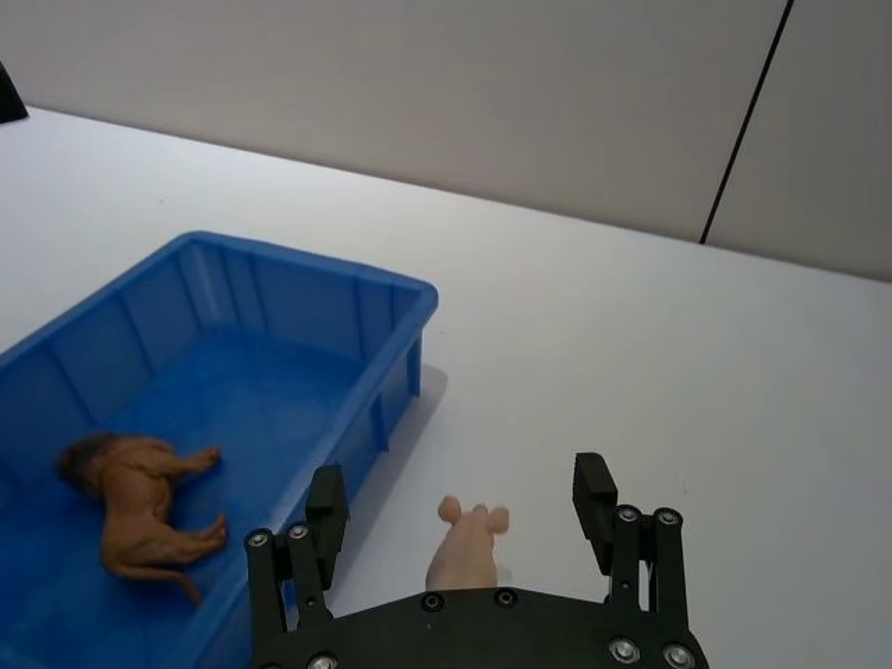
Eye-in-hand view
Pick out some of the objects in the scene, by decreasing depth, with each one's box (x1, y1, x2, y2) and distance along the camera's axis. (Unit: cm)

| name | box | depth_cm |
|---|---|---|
| blue plastic bin | [0, 233, 438, 669] | 36.2 |
| brown toy lion | [57, 433, 227, 605] | 25.5 |
| pink toy pig | [425, 496, 509, 591] | 21.5 |

